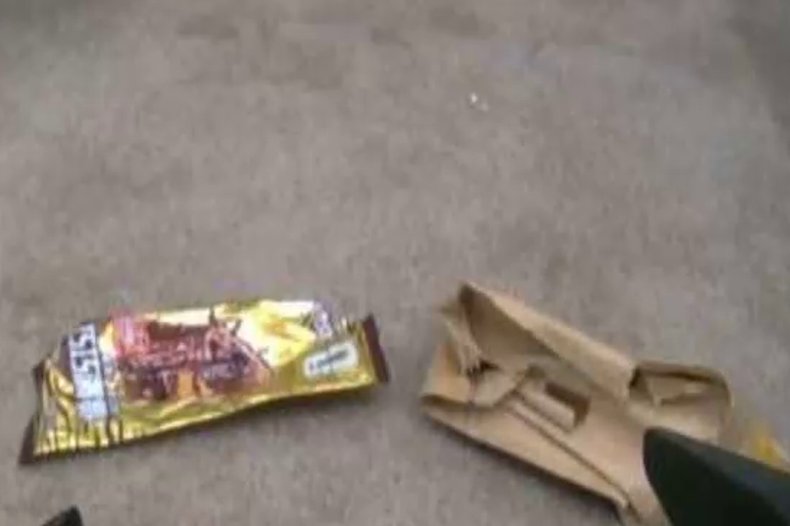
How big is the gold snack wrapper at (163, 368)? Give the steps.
Real size ≈ 19.0 cm
Opposite edges: (39, 398), (373, 320)
Size in the image = √((373 − 39)² + (398 − 320)²) = 343 px
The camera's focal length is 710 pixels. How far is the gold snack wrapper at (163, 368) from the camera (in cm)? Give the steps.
Distance from the camera = focal length × real size ÷ size in the image = 710 × 19.0 ÷ 343 = 39.3 cm
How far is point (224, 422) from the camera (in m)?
0.388
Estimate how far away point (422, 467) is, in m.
0.368
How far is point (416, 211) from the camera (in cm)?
51.6
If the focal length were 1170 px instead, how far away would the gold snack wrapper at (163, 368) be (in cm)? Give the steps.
Distance from the camera = focal length × real size ÷ size in the image = 1170 × 19.0 ÷ 343 = 64.8 cm
